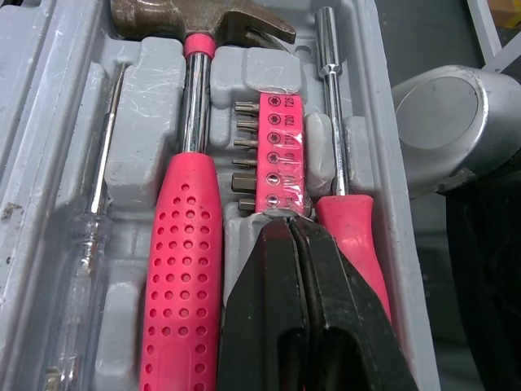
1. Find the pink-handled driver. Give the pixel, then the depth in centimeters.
(352, 224), 10.2 centimetres
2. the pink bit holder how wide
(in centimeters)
1.6 centimetres
